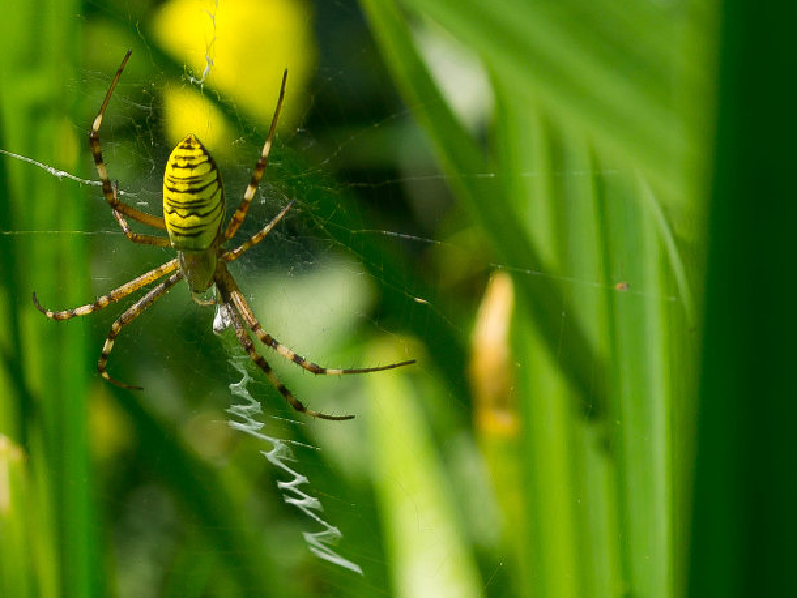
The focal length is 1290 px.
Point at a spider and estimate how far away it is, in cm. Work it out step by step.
Pixel: (197, 251)
Opposite edges: (103, 101), (328, 419)
Apparent size = √((328 − 103)² + (419 − 101)²) = 390 px
Actual size ≈ 3.6 cm
Distance from the camera = focal length × actual size / apparent size = 1290 × 3.6 / 390 = 11.9 cm
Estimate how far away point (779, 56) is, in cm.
3.8
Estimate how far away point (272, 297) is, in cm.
13.9
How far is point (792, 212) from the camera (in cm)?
3.9
